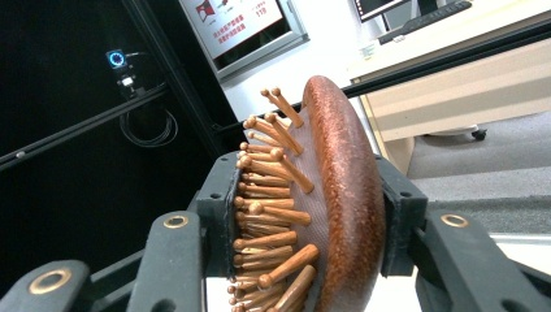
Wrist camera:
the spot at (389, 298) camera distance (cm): 34.1
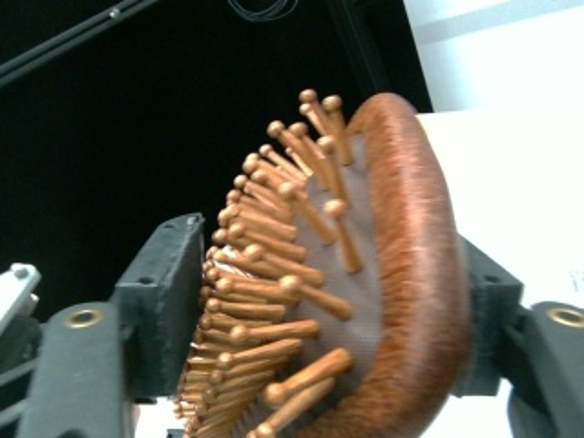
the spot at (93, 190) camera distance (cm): 114.2
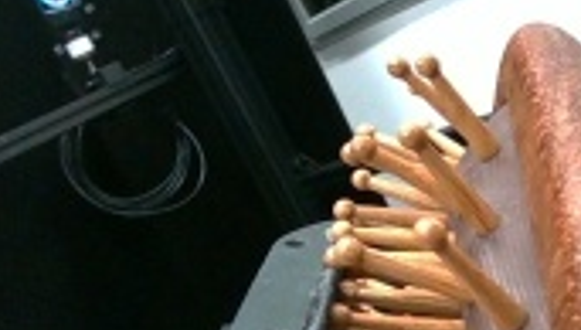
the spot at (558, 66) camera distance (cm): 9.0
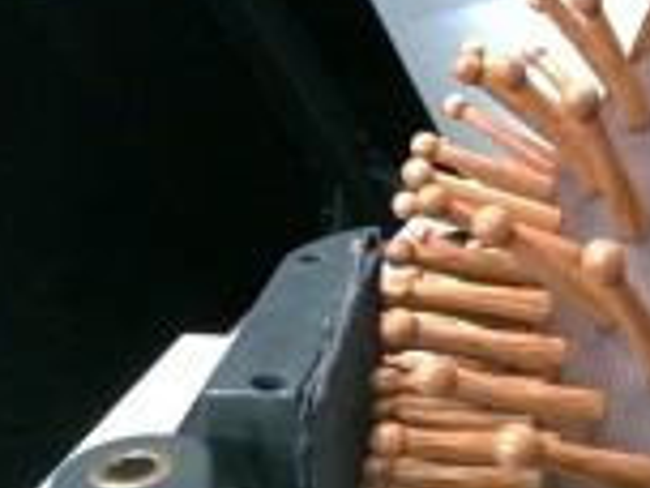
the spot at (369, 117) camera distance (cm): 152.7
